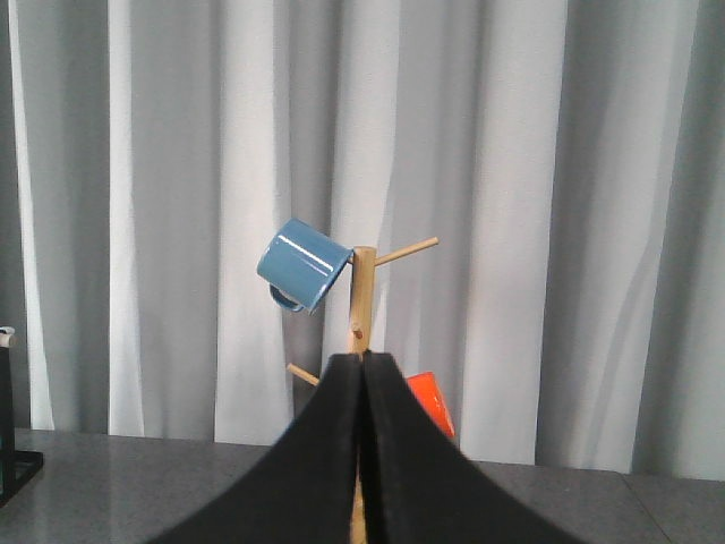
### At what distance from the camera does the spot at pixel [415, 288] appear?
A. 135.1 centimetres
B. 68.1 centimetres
B

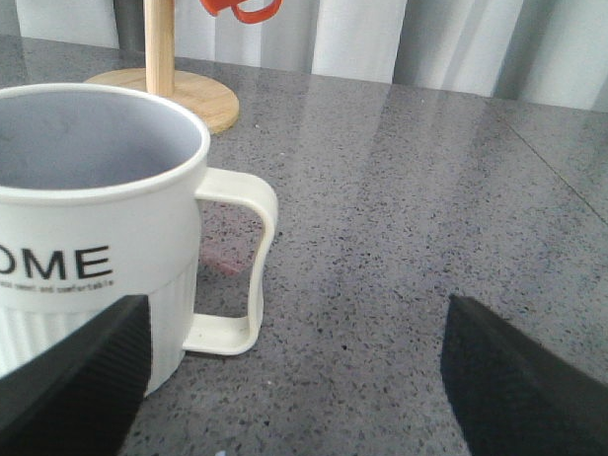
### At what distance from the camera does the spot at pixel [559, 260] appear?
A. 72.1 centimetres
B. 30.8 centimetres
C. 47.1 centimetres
B

